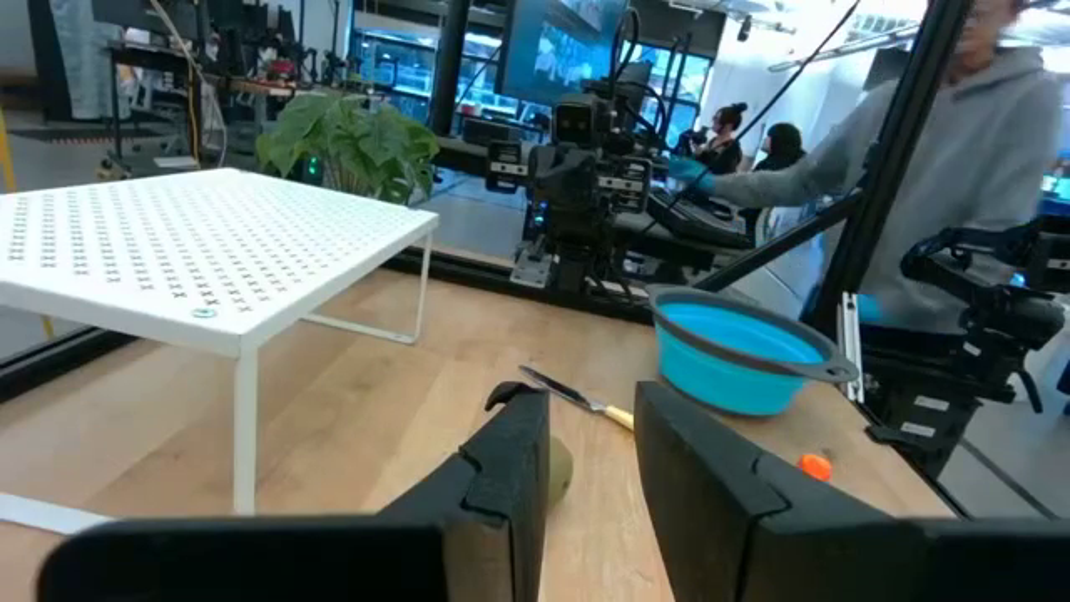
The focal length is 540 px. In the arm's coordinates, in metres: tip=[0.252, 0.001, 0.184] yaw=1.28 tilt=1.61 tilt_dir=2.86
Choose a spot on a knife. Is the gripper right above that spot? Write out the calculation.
Knife: at (622, 417)
Going straight down, the gripper lands: below the image
Offset right in the image ≈ 0.098 m
Offset up in the image ≈ 0.339 m
Image right, in the arm's axes = (cos(yaw), sin(yaw)) = (cos(1.28), sin(1.28)) = (0.287, 0.958)
Image up, in the arm's axes = (-sin(yaw), cos(yaw)) = (-0.958, 0.287)
Move = offset right × image right + offset up × image up = 0.098 × (0.287, 0.958) + 0.339 × (-0.958, 0.287) = (-0.297, 0.191) m
Goal = tip + move = (0.252, 0.001) + (-0.297, 0.191) = (-0.045, 0.192) m
Length of the move = √((-0.297)² + 0.191²) = 0.353 m
Lined up (within 0.02 m)? 0.353 ≥ 0.02, so no
